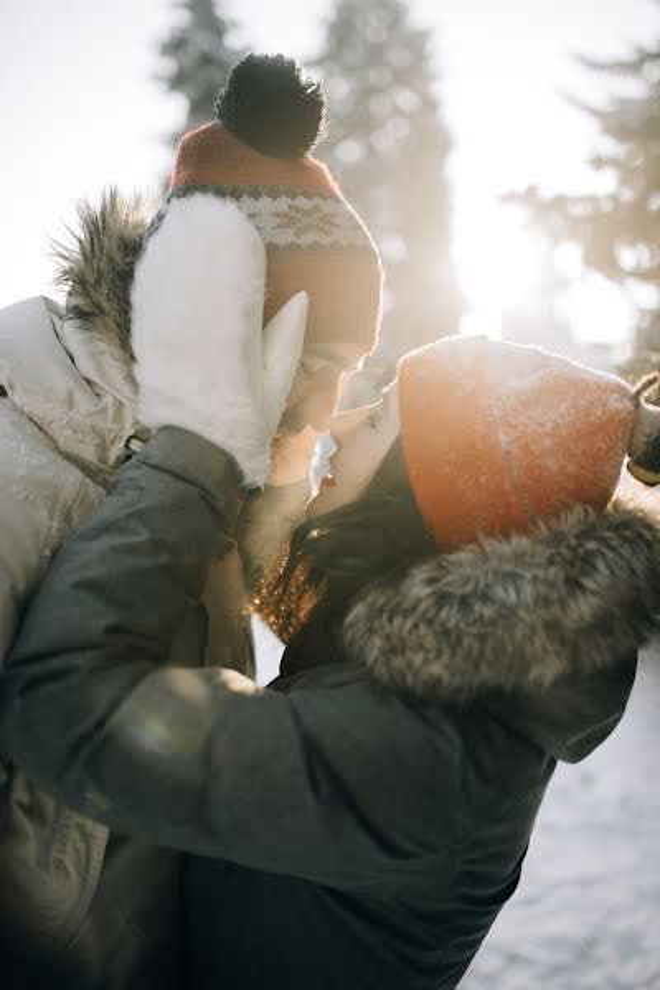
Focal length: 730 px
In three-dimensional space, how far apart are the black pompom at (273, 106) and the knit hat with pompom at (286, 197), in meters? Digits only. 0.079
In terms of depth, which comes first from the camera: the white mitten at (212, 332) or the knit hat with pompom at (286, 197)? white mitten
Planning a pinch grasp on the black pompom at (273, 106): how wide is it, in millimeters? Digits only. 99
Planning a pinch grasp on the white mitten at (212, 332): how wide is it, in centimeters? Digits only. 13.1
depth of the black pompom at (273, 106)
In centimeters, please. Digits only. 65.8
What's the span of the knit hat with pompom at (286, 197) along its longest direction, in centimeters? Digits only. 28.2
